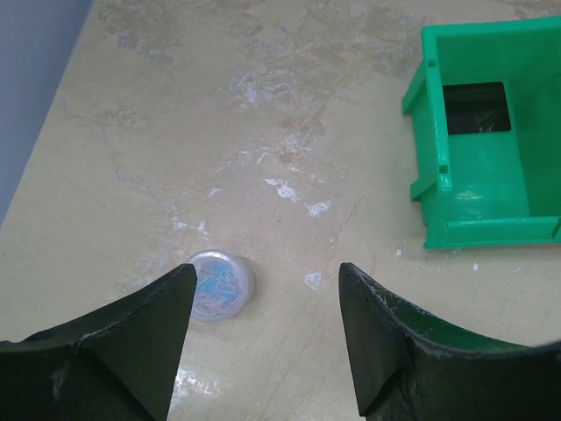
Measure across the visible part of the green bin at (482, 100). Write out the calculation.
True size ≈ 18.2 cm
Edges: (481, 24), (481, 246)
Size in the image = 246 − 24 = 222 px
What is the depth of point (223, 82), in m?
0.373
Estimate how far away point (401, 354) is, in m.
0.073
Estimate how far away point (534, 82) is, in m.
0.306
